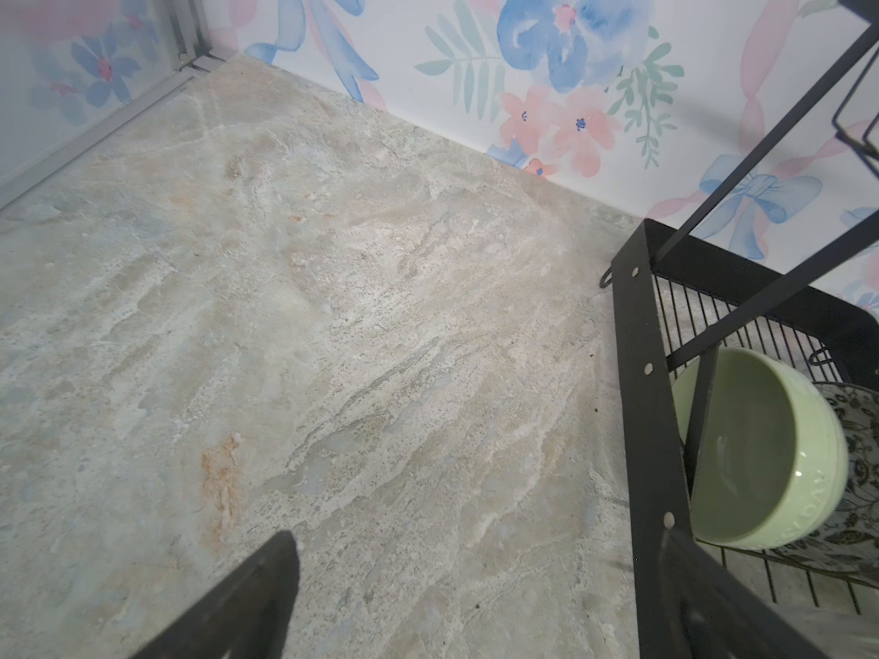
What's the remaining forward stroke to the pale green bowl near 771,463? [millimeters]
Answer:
84 millimeters
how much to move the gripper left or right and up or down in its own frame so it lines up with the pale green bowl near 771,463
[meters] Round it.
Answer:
Right: 0.16 meters / down: 0.06 meters
